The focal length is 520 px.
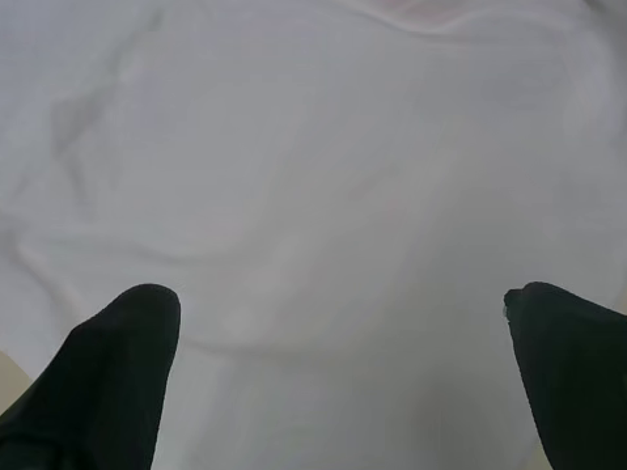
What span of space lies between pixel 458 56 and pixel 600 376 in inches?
8.14

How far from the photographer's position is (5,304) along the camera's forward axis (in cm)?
21.6

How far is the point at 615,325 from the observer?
7.4 centimetres

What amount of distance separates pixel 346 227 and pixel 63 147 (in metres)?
0.151

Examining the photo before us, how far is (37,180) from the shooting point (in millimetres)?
248

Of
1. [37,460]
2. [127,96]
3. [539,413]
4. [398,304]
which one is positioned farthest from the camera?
[127,96]

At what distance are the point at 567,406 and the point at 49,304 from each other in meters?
0.202

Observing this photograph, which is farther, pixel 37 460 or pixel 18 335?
pixel 18 335

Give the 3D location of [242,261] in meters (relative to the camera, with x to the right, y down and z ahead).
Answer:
(-0.029, 0.011, 0.210)

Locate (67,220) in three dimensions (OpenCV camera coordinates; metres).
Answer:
(-0.113, -0.007, 0.233)

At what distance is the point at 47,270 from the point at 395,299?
150 mm

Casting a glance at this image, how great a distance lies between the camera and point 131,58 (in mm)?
284

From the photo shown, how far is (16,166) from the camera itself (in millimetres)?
255

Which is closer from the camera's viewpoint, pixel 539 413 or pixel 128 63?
pixel 539 413

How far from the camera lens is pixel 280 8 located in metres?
0.277

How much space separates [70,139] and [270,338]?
0.154m

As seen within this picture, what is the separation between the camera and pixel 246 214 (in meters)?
0.221

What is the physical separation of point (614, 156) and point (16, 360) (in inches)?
9.88

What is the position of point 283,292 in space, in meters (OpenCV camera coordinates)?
(-0.012, 0.023, 0.200)

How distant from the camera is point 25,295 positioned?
0.217m

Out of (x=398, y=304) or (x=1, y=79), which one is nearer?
(x=398, y=304)

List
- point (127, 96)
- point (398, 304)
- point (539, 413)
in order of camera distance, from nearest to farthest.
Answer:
point (539, 413)
point (398, 304)
point (127, 96)

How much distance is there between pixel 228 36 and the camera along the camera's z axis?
10.82 inches
